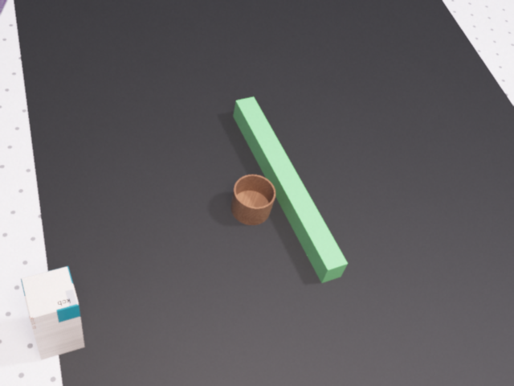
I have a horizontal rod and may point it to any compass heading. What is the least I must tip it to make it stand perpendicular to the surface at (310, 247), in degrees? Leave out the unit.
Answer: 1
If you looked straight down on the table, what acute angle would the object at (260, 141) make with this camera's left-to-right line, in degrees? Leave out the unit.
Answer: 66
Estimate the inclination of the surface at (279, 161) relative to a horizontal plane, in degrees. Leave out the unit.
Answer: 0
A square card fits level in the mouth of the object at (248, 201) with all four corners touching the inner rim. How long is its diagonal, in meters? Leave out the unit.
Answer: 0.030
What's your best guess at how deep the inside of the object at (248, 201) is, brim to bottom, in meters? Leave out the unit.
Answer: 0.019
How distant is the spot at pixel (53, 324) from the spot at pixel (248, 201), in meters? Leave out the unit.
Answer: 0.186
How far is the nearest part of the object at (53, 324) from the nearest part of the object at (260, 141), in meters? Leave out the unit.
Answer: 0.174
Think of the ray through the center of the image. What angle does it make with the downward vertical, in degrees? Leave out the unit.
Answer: 37
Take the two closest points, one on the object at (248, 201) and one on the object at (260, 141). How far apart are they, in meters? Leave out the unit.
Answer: 0.009
